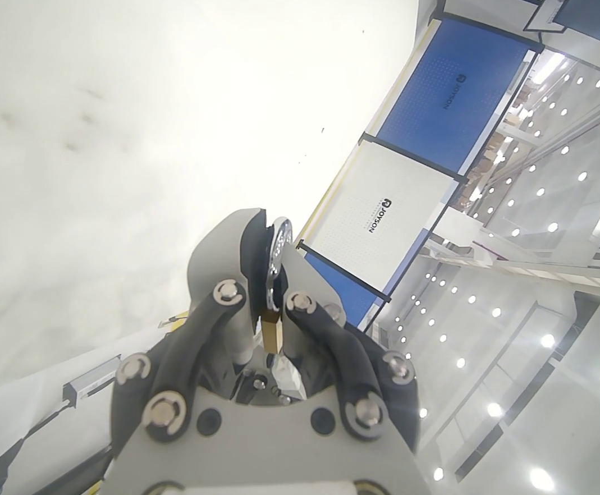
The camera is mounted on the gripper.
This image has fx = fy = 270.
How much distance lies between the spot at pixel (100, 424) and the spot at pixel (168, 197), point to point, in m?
around 2.110 meters
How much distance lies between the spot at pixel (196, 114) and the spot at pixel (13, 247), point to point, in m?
around 0.142 meters
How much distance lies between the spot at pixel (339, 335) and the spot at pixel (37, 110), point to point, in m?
around 0.163 meters
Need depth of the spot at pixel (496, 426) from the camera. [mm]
around 4805 millimeters
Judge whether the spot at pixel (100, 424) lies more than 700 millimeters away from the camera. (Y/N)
Y
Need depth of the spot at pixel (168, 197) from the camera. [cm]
around 21.3 centimeters
